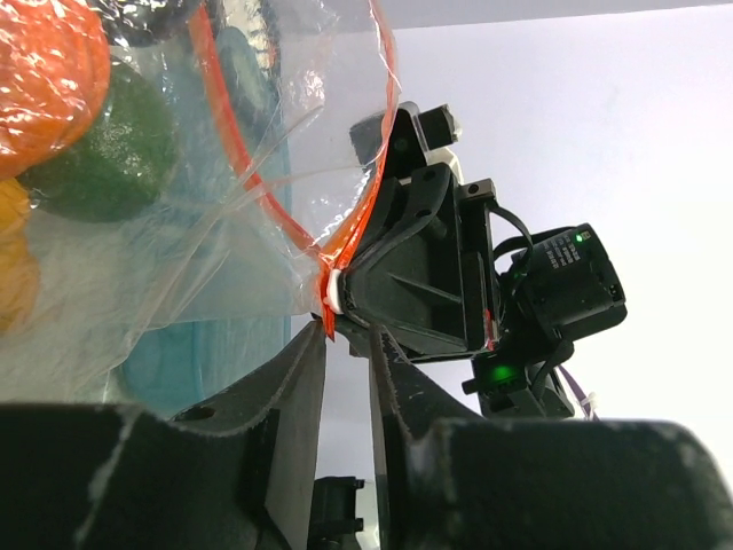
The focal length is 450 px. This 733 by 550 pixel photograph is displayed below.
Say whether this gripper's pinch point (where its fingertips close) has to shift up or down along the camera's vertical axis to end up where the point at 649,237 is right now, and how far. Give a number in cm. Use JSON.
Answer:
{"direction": "up", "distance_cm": 8.9}

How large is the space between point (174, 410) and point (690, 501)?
0.434 metres

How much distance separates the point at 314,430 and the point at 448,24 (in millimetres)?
872

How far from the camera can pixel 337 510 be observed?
1.681 ft

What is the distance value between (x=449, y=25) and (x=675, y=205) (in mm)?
517

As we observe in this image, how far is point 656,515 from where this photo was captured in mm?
29

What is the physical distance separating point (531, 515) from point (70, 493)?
1.21 inches

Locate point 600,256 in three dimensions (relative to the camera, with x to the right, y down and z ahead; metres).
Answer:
(0.143, -0.013, 0.271)

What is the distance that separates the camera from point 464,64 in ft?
2.668

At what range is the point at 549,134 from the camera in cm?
80.0

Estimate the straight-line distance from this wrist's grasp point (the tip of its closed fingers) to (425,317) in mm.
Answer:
68

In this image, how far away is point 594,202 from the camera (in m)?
0.795

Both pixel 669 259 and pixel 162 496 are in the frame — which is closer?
pixel 162 496

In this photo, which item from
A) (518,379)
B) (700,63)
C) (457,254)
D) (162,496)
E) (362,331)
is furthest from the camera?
(700,63)

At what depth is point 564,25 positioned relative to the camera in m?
0.797

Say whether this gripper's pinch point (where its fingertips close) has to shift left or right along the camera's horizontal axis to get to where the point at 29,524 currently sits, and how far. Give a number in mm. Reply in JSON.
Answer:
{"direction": "left", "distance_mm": 16}

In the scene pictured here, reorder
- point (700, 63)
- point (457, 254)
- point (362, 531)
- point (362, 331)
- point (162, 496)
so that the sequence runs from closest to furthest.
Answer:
point (162, 496), point (362, 331), point (457, 254), point (362, 531), point (700, 63)

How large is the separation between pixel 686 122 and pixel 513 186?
319 mm

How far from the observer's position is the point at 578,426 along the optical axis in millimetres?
33

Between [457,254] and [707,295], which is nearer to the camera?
[457,254]

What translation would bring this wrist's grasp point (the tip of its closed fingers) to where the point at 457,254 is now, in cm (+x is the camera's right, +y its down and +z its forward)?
(5.2, -2.9, 7.4)

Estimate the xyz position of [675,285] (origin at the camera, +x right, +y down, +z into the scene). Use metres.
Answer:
(0.550, 0.014, 0.785)

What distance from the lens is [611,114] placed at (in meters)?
0.790

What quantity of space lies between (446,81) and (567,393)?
2.095 ft

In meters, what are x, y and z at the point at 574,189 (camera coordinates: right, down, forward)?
(0.375, -0.158, 0.797)

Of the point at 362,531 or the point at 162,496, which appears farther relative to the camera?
the point at 362,531

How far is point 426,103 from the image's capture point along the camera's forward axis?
0.815 metres
